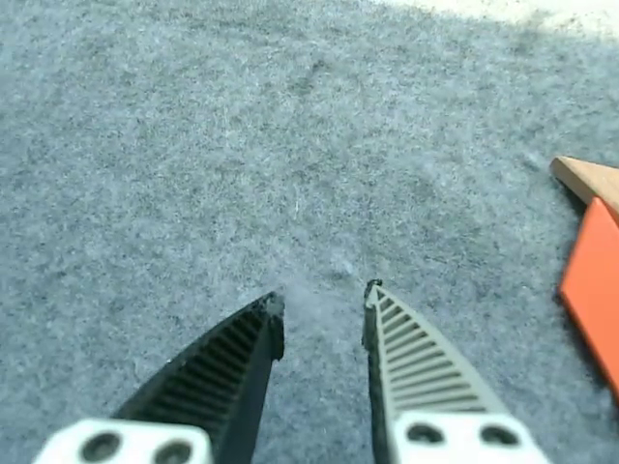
**Question:** Can you estimate how far pixel (345, 231) is from pixel (538, 303) (centimetres)? Round it. Reply in plain English.
**Answer:** A straight line from pixel (538, 303) to pixel (345, 231) would be 7 cm long.

**Question:** Tell me how far into the scene pixel (25, 31) sits, measured from the camera. I need it in centimetres. Round it. Reply in plain English.
**Answer:** From the lens, pixel (25, 31) is about 21 cm away.

**Question:** Find which of pixel (345, 231) and pixel (129, 104) lies farther from the camera. Reply in plain English.
**Answer:** Of pixel (345, 231) and pixel (129, 104), the one with the larger depth is pixel (129, 104).

**Question:** what depth is pixel (336, 165) at
I need it in centimetres. Round it. Reply in plain English.
**Answer:** The estimated depth of pixel (336, 165) from the camera is 17 cm.

**Question:** Depth reading at pixel (538, 303) (centimetres)? Round it. Reply in plain English.
**Answer:** Looking through the camera, pixel (538, 303) is about 15 cm away.

**Question:** From where this photo was taken, how far away is pixel (394, 96) (centimetres)? Round it. Reply in plain English.
**Answer:** Looking through the camera, pixel (394, 96) is about 18 cm away.

